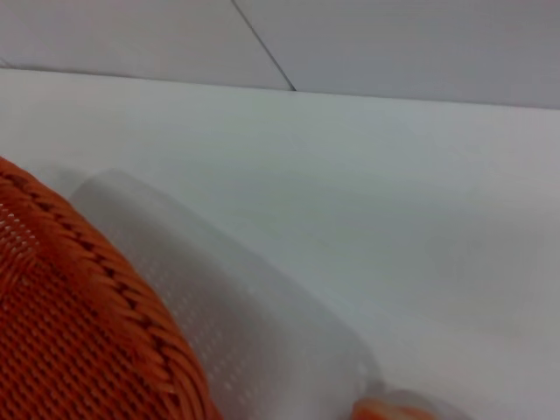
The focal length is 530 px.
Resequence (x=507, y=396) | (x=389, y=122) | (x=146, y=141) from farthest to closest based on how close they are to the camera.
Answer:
(x=146, y=141) → (x=389, y=122) → (x=507, y=396)

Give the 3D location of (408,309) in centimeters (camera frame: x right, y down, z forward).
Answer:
(5.7, 4.6, 25.0)

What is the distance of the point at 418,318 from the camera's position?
245 mm

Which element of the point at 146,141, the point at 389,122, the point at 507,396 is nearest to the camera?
the point at 507,396

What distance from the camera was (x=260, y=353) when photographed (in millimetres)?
272

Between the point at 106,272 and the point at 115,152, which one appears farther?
the point at 115,152

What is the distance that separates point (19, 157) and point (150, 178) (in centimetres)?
17.6

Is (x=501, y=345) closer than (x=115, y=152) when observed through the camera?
Yes

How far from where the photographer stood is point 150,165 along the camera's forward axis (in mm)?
392

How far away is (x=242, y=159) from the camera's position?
13.80 inches

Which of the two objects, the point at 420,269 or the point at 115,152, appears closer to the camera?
the point at 420,269

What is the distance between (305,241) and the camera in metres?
0.295

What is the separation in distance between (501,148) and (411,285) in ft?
0.276

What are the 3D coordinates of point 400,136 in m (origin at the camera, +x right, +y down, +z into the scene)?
(0.065, -0.043, 0.302)

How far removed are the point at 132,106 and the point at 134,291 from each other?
263 millimetres

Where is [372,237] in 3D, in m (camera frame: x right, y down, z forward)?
(0.045, 0.014, 0.277)

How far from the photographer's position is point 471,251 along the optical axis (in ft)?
0.819

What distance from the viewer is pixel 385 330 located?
24.9 centimetres

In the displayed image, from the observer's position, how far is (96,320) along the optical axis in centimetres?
32.3

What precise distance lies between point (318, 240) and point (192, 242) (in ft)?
0.287

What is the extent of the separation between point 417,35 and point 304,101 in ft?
0.344

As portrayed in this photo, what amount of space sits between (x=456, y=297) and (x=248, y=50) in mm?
205

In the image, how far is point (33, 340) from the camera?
13.22 inches
